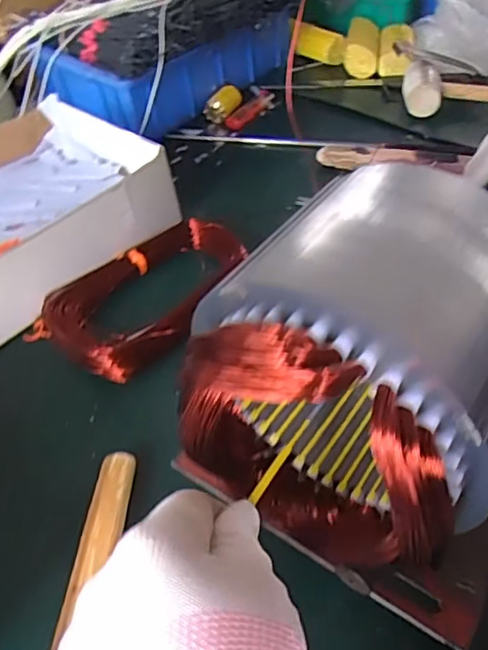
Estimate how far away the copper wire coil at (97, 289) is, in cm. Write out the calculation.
Opposite edges: (67, 355), (235, 235)
Real size ≈ 17.6 cm
Apparent size = √((235 − 67)² + (355 − 235)²) = 206 px
Focal length ≈ 550 px
Depth = focal length × real size ÷ apparent size = 550 × 17.6 ÷ 206 = 47.0 cm
